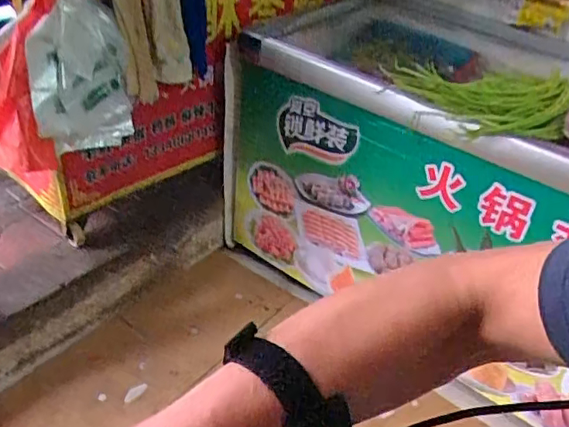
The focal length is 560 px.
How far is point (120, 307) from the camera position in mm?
1695

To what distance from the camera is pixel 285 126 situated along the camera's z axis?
5.197 feet

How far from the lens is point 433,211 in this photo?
1386mm

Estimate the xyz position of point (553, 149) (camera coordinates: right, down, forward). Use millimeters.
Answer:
(569, -134, 1203)

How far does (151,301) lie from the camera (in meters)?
1.76

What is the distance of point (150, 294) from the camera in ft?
5.78

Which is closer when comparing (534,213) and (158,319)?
(534,213)

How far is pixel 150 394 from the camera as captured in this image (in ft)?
5.13

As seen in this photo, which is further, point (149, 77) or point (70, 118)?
point (149, 77)

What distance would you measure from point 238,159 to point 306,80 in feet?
1.33

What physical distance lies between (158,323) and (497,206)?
1045 millimetres

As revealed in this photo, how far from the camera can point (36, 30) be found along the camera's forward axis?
1200 mm

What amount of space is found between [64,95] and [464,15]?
3.933 ft

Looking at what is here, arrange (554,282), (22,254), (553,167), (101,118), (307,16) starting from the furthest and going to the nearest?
1. (307,16)
2. (22,254)
3. (101,118)
4. (553,167)
5. (554,282)

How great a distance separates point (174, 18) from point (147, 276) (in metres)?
0.79

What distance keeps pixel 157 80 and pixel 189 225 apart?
525 millimetres

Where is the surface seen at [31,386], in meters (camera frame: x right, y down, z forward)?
(-0.676, 0.461, 1.483)

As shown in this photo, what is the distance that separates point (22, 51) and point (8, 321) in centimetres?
69.9

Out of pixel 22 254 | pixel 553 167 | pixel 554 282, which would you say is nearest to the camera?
pixel 554 282

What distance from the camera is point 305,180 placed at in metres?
1.63

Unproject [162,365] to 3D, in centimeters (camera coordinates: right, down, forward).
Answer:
(-35.1, 43.7, 161.0)

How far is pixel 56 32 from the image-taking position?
48.20 inches

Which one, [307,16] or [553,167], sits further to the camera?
[307,16]
